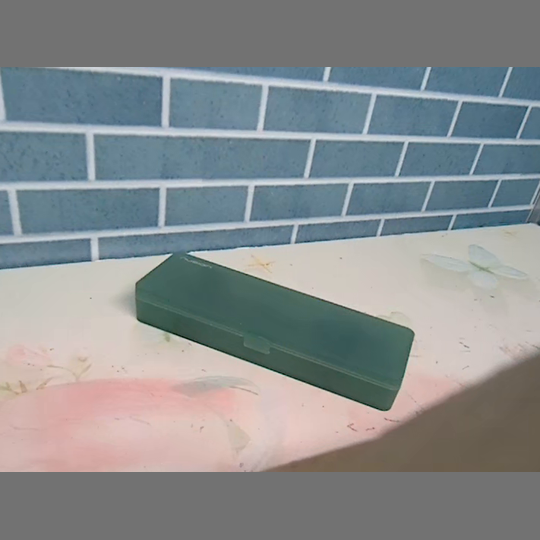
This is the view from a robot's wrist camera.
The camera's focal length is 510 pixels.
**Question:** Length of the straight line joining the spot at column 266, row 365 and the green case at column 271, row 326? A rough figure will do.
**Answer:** roughly 26 mm

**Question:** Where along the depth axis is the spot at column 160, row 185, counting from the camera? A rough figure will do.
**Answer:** Around 498 mm.

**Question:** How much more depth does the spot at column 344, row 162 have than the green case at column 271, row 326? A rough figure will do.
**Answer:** Looks like 234 mm.

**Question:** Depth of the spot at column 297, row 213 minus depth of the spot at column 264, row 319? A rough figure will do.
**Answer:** 226 mm farther.

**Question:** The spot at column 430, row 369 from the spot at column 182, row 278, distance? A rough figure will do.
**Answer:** That's roughly 200 mm.

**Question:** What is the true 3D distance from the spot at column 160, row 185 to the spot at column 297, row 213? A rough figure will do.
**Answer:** The distance is about 160 mm.

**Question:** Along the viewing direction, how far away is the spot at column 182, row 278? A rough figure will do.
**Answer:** That's 392 mm.

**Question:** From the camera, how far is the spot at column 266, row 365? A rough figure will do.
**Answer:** Its depth is about 355 mm.

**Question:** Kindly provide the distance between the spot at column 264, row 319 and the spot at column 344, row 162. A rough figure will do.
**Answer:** About 276 mm, straight-line.

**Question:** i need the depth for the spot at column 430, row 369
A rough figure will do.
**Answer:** Close to 388 mm.

